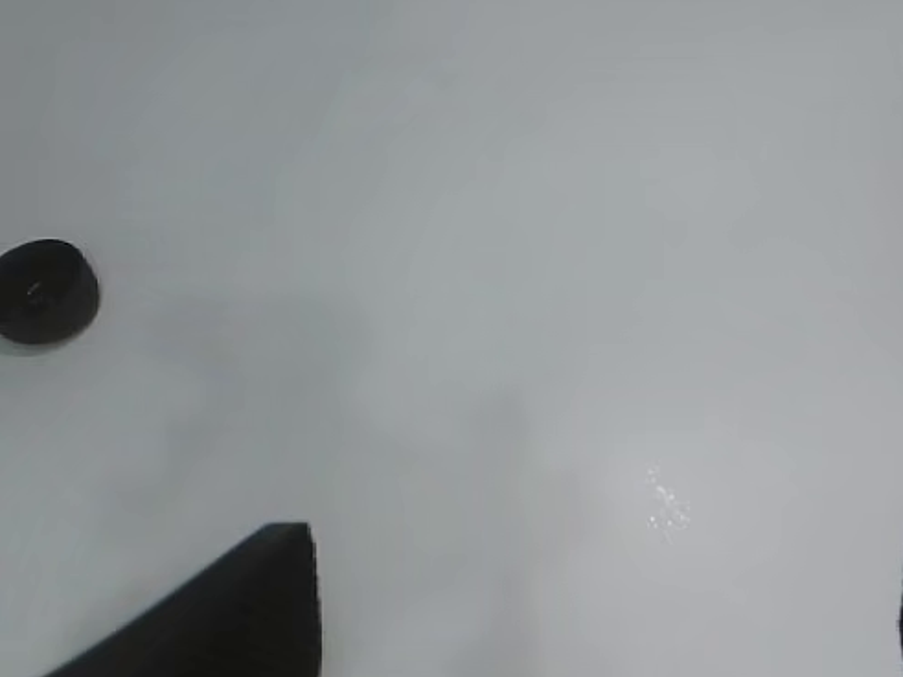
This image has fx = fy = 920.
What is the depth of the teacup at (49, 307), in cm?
42.5
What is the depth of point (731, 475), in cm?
38.5
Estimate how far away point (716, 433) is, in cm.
39.6
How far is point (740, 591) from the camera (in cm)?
35.7
